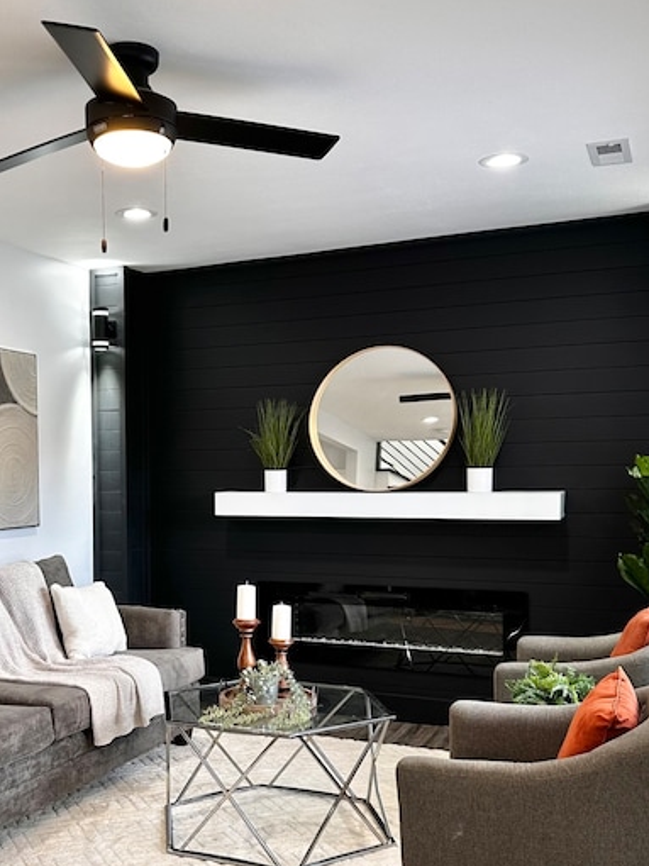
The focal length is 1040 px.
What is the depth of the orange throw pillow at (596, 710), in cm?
271.7
